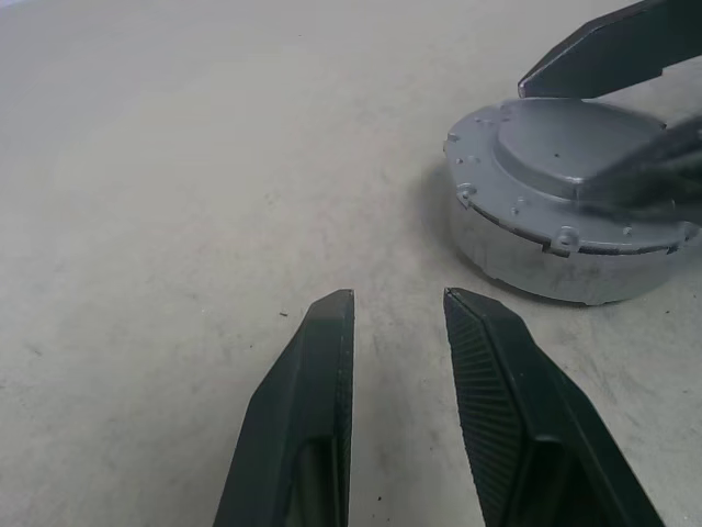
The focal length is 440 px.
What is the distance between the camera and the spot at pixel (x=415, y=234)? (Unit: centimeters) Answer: 14.9 cm
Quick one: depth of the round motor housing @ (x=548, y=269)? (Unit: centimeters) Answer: 11.3 cm
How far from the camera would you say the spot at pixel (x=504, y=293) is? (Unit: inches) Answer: 5.2 in
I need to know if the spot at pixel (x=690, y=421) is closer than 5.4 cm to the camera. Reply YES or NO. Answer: NO
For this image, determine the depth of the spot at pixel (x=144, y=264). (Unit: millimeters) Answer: 149 mm
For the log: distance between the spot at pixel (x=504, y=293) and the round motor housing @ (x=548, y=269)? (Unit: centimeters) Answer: 2.0 cm
